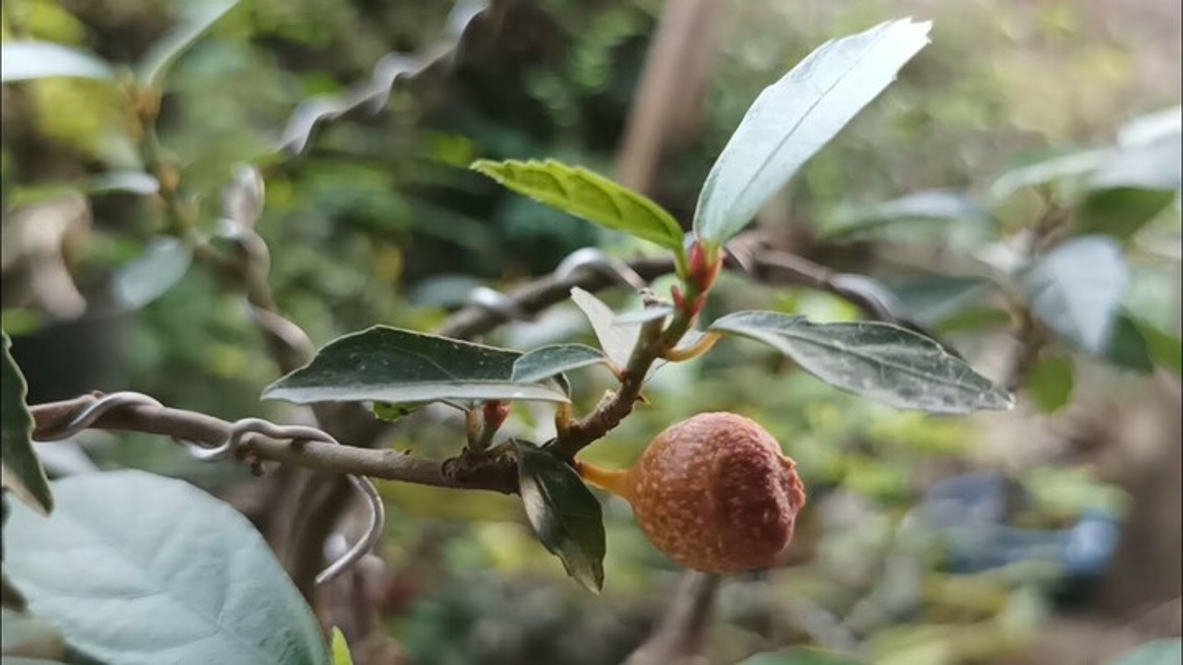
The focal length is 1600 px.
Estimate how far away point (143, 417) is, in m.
0.161
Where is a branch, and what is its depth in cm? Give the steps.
Location: (270, 445)
Edges: (33, 406), (516, 485)
Size in the image = √((516 - 33)² + (485 - 406)²) = 489 px
Physical size ≈ 4.9 cm
Depth = focal length × physical size / size in the image = 1600 × 4.9 / 489 = 16.0 cm
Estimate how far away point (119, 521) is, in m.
0.162
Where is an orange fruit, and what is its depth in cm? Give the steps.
Location: (712, 493)
Edges: (579, 465), (796, 513)
Size in the image = √((796 - 579)² + (513 - 465)²) = 222 px
Physical size ≈ 2.1 cm
Depth = focal length × physical size / size in the image = 1600 × 2.1 / 222 = 15.1 cm
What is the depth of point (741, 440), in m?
0.150
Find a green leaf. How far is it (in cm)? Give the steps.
Location: (874, 362)
Edges: (720, 319), (1009, 401)
Size in the image = √((1009 - 720)² + (401 - 319)²) = 300 px
Physical size ≈ 2.7 cm
Depth = focal length × physical size / size in the image = 1600 × 2.7 / 300 = 14.4 cm
